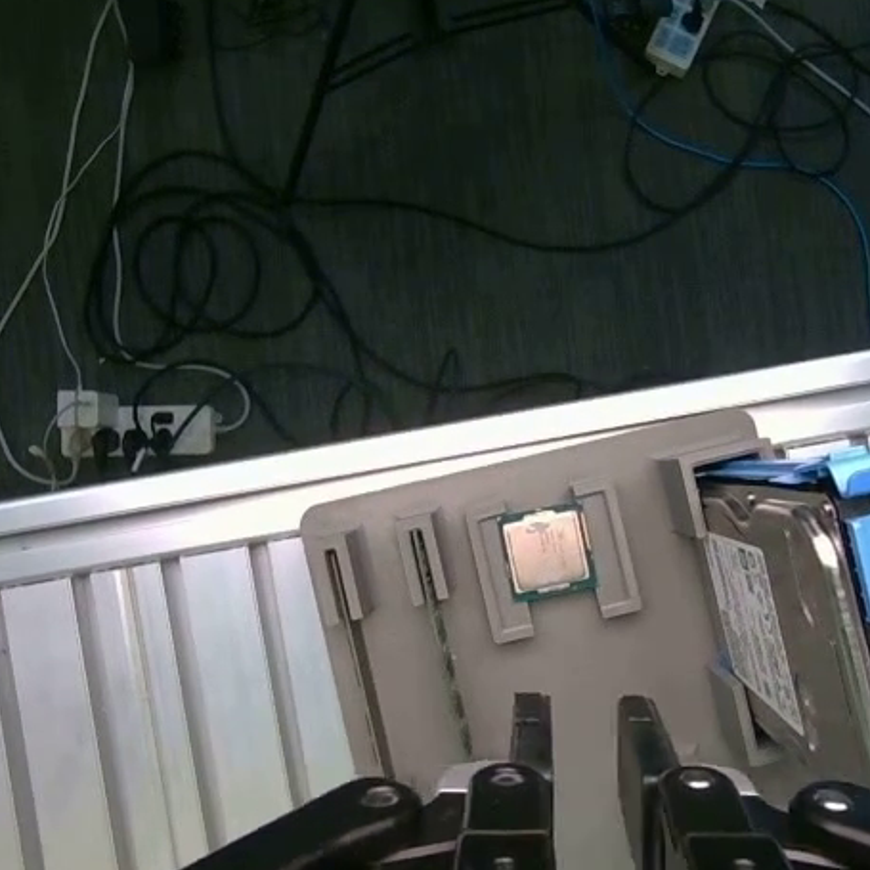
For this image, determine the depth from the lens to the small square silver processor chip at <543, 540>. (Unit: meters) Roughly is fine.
0.32
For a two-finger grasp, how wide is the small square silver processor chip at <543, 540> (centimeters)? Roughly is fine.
3
